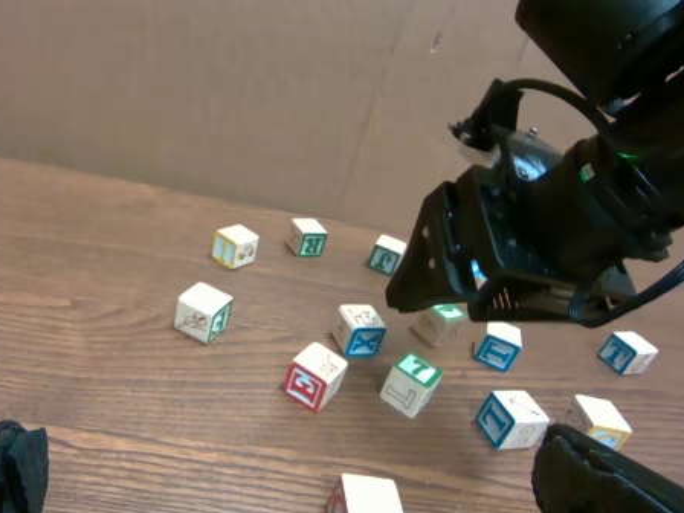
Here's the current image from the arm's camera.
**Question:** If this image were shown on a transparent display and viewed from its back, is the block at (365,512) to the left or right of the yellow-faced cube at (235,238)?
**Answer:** left

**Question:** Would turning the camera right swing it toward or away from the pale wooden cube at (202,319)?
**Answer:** away from

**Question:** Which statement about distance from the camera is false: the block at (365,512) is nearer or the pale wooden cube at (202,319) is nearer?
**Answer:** the pale wooden cube is nearer

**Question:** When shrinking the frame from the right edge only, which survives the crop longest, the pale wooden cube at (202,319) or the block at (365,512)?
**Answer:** the pale wooden cube

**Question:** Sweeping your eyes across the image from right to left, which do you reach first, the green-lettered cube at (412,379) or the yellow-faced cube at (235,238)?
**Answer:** the green-lettered cube

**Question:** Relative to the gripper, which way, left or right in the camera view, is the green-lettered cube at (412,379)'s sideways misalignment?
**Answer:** right

